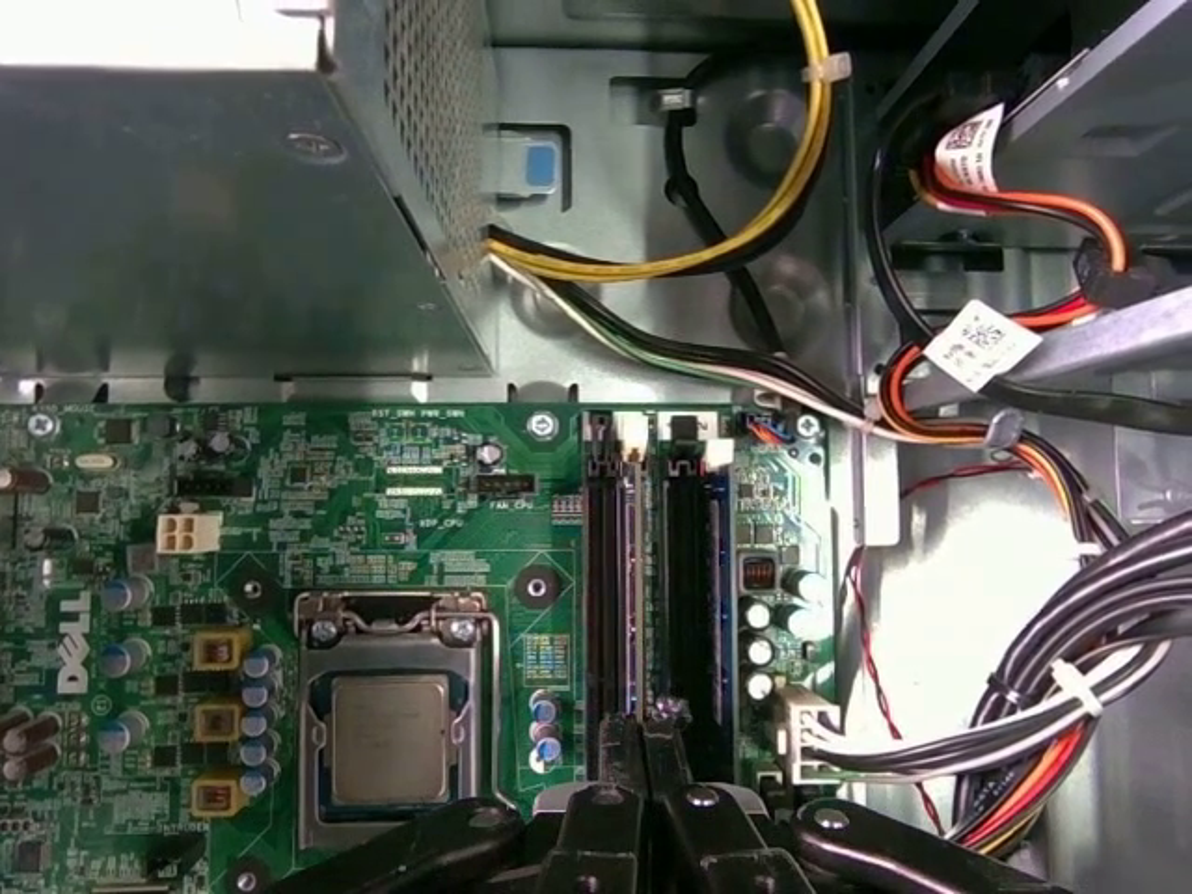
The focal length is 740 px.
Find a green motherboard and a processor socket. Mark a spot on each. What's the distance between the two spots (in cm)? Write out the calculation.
Green motherboard: at (431, 485), depth ~ 19.9 cm
Processor socket: at (386, 729), depth ~ 18.9 cm
Offset across the image ~ 6.3 cm
Depth offset = 19.9 - 18.9 = 1.0 cm
Straight-line distance = sqrt(offset across the image**2 + depth offset**2) = sqrt(6.3**2 + 1.0**2) = 6.4 cm
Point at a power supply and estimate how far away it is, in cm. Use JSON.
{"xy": [189, 207], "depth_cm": 8.8}
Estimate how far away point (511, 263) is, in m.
0.190
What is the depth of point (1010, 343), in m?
0.127
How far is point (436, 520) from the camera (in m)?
0.199
